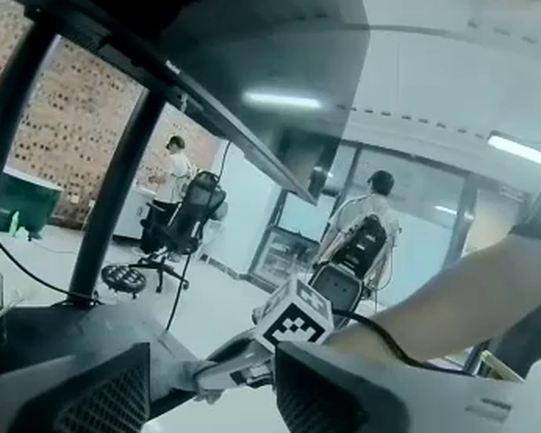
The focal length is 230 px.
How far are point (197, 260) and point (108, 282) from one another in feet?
8.334

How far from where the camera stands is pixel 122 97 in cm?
247.1

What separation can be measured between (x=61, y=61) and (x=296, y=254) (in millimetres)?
4080

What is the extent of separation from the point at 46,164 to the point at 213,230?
8.543 ft

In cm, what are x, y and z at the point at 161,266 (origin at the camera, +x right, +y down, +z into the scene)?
(-108.7, 50.8, 217.8)

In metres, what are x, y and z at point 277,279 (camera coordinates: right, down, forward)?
(0.133, 1.020, 3.828)

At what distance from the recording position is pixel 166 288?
6.746ft

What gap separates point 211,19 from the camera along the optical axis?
0.245 meters

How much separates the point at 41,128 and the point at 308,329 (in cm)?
306.3

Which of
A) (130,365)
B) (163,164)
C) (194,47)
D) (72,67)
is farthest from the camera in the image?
(163,164)

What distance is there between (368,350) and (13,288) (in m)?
1.768

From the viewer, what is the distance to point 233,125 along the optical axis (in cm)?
34.1

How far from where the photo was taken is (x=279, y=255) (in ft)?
12.788

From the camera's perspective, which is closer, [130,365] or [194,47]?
[130,365]

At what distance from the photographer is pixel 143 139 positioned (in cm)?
35.3

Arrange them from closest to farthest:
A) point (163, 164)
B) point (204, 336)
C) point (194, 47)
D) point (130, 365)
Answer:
point (130, 365) → point (194, 47) → point (204, 336) → point (163, 164)

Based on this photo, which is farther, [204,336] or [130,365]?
[204,336]

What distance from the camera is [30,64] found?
171 millimetres

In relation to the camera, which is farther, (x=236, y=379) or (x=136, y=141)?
(x=136, y=141)

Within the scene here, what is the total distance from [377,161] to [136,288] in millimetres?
3594

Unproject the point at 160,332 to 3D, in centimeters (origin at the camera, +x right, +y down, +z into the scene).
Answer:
(-20.1, 22.1, 38.2)

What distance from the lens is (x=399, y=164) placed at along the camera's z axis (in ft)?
11.273

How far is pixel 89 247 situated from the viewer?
13.03 inches
